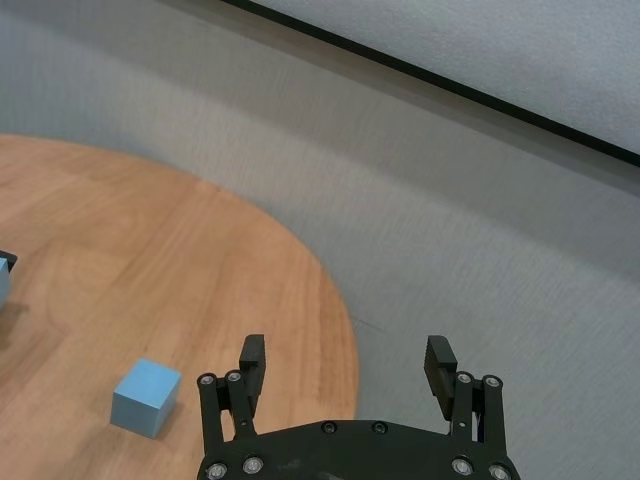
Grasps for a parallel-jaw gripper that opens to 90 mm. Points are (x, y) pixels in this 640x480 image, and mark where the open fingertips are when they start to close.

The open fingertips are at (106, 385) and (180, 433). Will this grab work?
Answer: Yes

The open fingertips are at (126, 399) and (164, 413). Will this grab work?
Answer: No

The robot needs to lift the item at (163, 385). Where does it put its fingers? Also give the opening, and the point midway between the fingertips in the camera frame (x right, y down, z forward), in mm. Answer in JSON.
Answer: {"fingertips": [[107, 391], [183, 420]], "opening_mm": 53, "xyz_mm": [-114, 107, 256]}

